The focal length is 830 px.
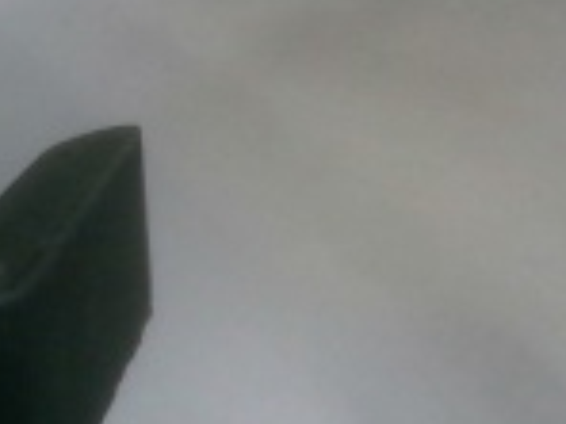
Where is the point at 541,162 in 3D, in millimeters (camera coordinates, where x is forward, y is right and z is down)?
(222, 70, -13)

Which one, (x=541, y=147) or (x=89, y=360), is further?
(x=541, y=147)

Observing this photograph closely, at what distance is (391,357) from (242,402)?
3.8cm

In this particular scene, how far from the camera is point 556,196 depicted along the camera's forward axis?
214 millimetres

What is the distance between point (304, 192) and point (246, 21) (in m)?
0.088

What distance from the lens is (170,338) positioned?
8.84 inches

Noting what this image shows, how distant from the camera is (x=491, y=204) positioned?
219 millimetres

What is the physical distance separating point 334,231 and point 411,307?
0.109ft

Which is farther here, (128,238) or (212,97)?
(212,97)

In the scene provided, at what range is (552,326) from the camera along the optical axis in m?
0.193

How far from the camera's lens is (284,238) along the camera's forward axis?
0.764ft

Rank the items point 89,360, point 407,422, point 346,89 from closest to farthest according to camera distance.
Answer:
point 89,360
point 407,422
point 346,89

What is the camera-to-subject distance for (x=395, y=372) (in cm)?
19.9

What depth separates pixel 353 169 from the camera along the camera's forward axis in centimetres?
24.0

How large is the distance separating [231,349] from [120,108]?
4.30 inches

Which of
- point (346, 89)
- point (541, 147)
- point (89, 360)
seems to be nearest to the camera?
point (89, 360)

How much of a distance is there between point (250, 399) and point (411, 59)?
0.119m

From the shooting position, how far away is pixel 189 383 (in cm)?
21.5

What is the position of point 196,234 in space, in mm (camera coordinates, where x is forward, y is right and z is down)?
(244, -24, 6)

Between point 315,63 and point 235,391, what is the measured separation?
115mm

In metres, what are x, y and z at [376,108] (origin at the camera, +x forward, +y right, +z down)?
(0.252, 0.029, -0.032)

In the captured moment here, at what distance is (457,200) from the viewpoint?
0.223m

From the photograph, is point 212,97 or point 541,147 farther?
point 212,97
